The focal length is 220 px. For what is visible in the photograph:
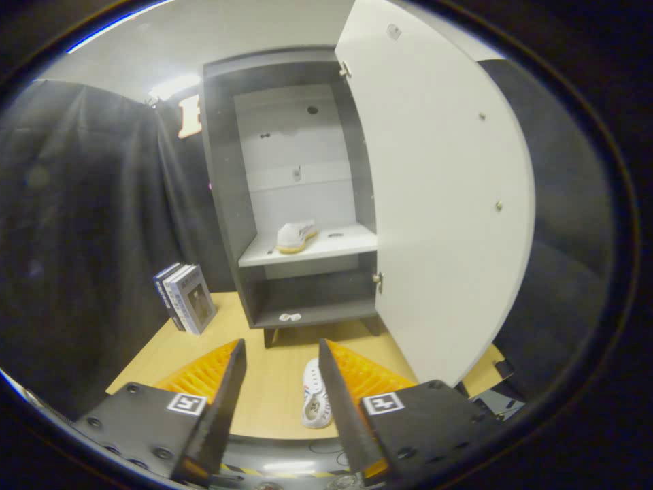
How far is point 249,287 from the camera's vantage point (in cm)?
52.8

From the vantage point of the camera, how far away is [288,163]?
0.668 meters

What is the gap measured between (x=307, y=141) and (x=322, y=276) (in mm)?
530

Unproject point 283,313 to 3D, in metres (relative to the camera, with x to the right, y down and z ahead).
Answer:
(-0.110, 0.211, 0.565)

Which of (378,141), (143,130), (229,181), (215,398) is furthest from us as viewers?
(143,130)

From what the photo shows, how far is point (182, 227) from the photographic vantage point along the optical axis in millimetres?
814

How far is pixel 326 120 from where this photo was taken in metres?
0.629

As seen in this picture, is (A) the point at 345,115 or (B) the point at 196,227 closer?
(A) the point at 345,115

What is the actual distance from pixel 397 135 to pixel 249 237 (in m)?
0.481

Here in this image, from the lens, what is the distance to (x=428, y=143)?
0.244 m

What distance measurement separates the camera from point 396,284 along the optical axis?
1.408 ft

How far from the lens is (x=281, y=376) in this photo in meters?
0.475

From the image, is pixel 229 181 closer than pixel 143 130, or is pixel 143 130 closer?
pixel 229 181

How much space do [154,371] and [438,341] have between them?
2.452 ft

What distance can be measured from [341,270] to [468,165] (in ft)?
2.175

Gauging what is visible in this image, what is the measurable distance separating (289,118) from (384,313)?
713mm

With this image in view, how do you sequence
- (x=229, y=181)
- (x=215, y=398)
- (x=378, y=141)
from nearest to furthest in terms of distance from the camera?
(x=215, y=398), (x=378, y=141), (x=229, y=181)

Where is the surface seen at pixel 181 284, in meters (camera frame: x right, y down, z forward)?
(-0.445, 0.138, 0.574)

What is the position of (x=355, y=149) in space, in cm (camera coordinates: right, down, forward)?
(8.9, -30.1, 56.3)

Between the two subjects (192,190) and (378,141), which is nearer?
(378,141)

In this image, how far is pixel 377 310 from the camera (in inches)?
21.42

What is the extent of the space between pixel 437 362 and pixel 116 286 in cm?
96.3

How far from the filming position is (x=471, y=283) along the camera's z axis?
0.723 ft
